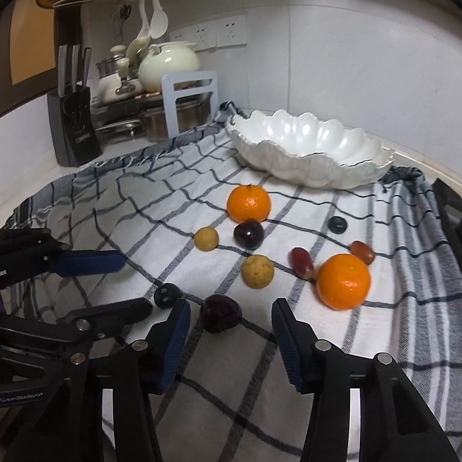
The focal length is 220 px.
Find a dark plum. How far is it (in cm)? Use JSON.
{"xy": [220, 313], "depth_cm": 14.1}
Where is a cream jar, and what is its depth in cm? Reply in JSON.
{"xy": [169, 64], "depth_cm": 36.3}
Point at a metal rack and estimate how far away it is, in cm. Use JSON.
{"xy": [189, 100], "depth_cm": 43.2}
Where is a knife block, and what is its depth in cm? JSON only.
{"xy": [73, 124], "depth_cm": 38.0}
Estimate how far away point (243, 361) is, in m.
0.134
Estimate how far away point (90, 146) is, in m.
0.450
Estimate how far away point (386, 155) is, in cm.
27.0
